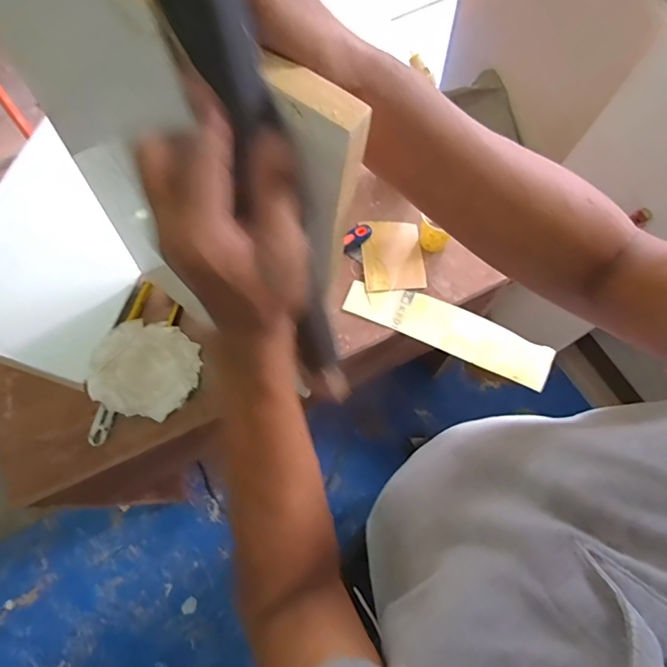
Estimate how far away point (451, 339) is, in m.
0.802
